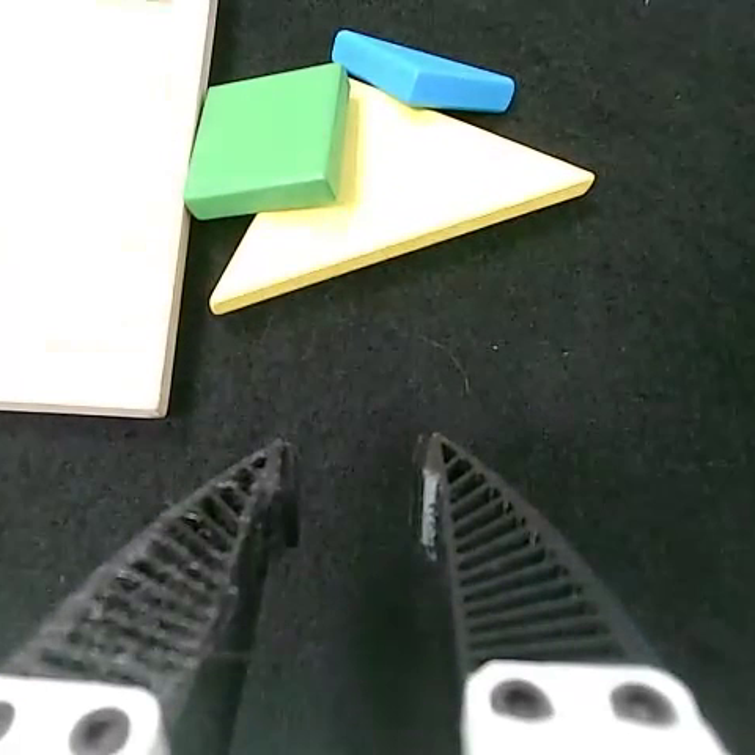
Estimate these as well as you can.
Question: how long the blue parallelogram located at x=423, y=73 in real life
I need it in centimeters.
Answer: 4.8 cm.

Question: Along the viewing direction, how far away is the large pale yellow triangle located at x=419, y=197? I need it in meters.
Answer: 0.175 m.

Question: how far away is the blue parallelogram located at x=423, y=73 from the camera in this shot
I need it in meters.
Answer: 0.173 m.

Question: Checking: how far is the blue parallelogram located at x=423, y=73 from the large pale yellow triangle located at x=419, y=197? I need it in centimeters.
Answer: 3.0 cm.

